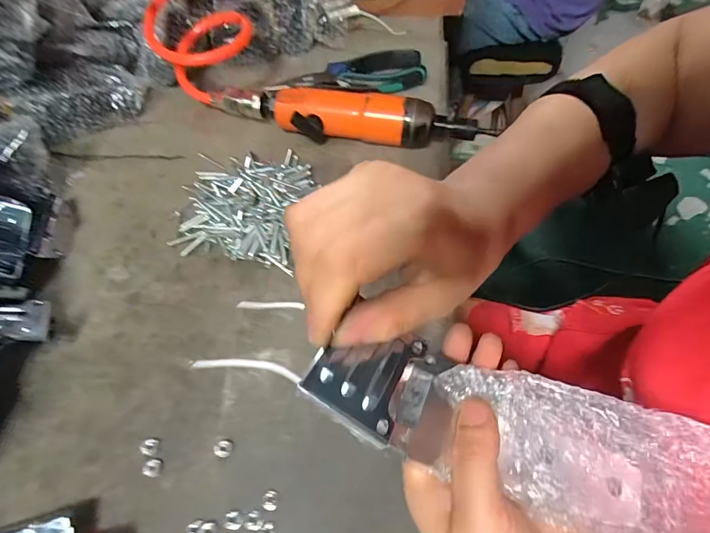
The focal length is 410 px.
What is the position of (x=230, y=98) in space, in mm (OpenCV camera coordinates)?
(-111, -149, 378)

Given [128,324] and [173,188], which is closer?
[128,324]

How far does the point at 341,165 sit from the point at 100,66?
238 millimetres

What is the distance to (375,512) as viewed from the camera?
231mm

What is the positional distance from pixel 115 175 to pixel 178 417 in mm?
232

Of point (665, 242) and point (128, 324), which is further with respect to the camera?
point (665, 242)

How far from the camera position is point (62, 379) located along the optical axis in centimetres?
27.5

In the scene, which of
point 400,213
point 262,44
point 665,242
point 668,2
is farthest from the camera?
point 668,2

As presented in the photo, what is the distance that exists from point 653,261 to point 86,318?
5.341ft

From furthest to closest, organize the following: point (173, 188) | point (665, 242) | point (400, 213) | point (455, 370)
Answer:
point (665, 242) → point (173, 188) → point (455, 370) → point (400, 213)

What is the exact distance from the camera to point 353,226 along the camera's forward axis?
163 millimetres

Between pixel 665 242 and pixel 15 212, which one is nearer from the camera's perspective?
pixel 15 212

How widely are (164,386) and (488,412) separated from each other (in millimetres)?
205

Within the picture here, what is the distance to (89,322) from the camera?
0.296 m

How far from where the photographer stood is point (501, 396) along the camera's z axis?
213 mm

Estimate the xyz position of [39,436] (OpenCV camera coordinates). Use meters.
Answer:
(-0.196, 0.107, 0.255)

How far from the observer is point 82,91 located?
1.240 ft

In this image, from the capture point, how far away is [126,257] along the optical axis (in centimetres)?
32.5

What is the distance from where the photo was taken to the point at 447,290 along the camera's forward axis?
189 mm

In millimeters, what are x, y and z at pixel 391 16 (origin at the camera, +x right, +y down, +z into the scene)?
(43, -292, 494)

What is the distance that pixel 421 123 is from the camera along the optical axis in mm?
356

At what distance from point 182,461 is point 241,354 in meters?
0.073

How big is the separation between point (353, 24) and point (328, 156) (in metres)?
0.193
